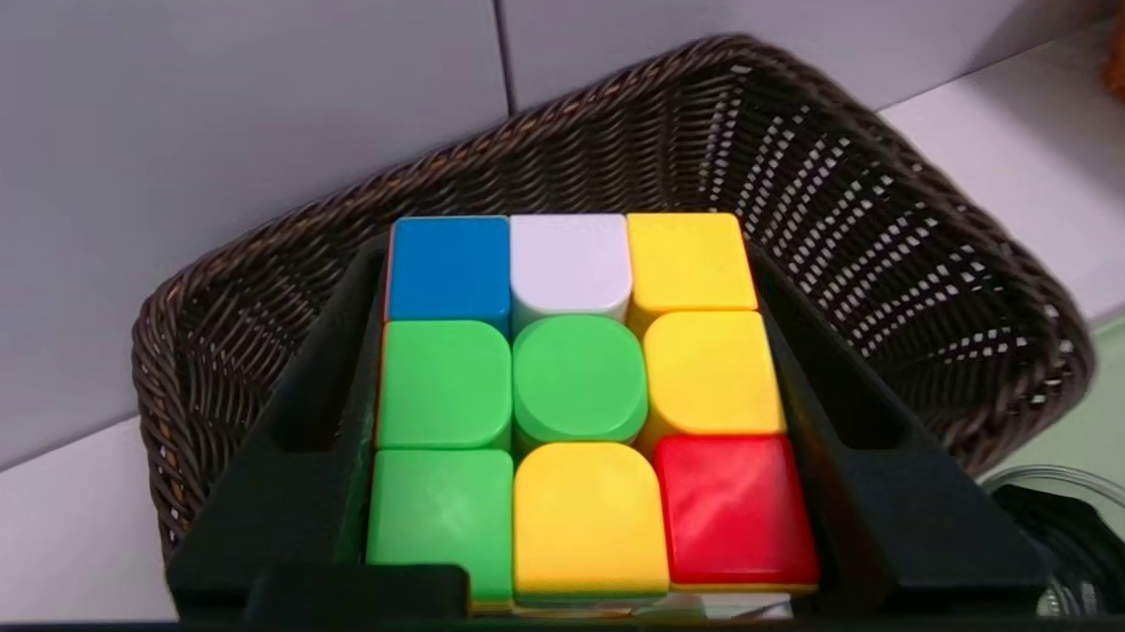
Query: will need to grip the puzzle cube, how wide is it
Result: 1.7 cm.
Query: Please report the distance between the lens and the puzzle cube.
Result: 8.3 cm.
